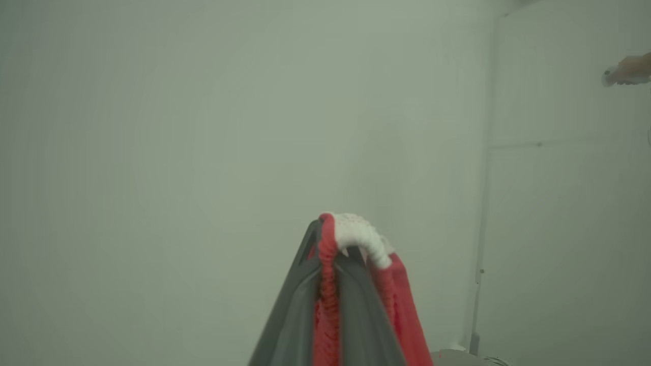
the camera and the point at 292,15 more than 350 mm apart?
Yes.
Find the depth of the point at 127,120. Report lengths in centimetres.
~35.3 cm.
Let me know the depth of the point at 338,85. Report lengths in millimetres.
~566 mm.
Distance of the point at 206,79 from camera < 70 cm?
Yes.
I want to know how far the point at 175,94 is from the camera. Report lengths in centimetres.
~38.8 cm.
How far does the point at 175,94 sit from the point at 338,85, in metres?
~0.332 m.
